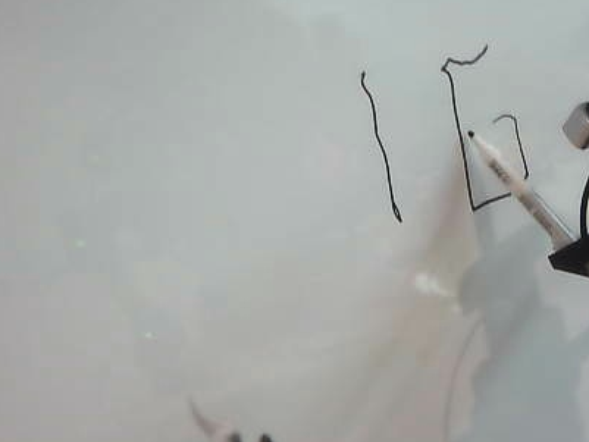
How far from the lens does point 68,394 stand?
20.58 inches

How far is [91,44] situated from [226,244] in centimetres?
18.2

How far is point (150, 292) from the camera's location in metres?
0.526

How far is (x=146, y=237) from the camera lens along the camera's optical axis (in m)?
0.520

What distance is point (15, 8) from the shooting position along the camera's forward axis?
1.582 ft

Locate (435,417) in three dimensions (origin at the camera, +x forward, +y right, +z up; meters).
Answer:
(0.587, 0.123, -0.171)

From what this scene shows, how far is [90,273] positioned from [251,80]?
19.4cm

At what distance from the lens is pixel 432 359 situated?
0.580 m

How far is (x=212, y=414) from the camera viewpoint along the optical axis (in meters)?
0.546

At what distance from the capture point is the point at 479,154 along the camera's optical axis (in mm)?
565

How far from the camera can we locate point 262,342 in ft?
1.797

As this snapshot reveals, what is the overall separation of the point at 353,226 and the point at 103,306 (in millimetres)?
207

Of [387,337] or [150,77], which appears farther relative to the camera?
[387,337]

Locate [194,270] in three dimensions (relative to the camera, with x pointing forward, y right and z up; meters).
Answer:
(0.531, -0.079, -0.039)

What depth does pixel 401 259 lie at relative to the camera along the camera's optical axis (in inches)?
22.18

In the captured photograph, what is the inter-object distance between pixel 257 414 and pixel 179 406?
6.4cm

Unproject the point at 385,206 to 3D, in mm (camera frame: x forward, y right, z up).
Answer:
(555, 76, 12)

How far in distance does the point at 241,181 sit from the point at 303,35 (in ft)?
0.413

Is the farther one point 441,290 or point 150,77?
point 441,290

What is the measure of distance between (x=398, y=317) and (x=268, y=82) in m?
0.226
